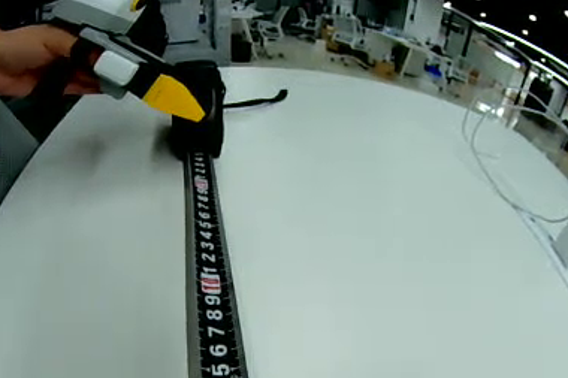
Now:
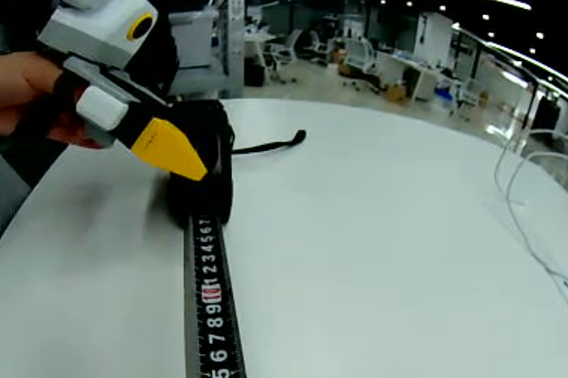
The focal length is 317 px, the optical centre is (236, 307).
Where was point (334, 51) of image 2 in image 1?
[322, 27]
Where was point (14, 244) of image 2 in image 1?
[30, 186]
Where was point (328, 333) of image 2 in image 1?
[310, 231]
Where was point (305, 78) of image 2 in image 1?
[293, 53]
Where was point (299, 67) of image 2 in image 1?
[287, 43]
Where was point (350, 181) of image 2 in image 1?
[329, 129]
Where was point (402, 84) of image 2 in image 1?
[391, 60]
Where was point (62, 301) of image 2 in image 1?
[81, 218]
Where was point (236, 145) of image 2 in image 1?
[227, 100]
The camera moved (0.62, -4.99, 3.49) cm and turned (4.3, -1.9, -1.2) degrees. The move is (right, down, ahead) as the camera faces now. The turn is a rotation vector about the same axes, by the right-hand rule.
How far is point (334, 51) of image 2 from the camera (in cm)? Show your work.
In image 1: (322, 27)
Lens distortion: too large to triangulate
Depth ≈ 339.3 cm
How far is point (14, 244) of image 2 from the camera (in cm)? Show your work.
In image 1: (30, 186)
Lens distortion: too large to triangulate
Depth ≈ 23.8 cm
